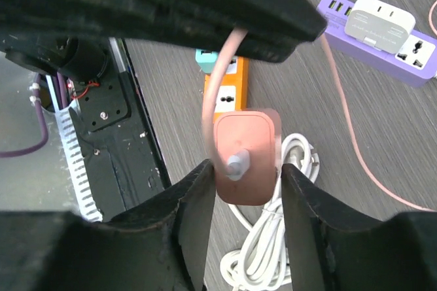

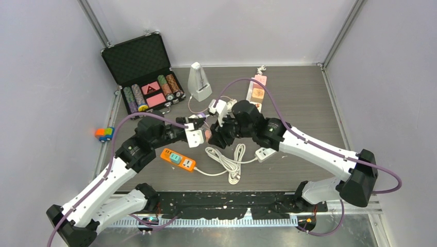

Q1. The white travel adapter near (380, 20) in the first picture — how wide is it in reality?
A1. 6.3cm

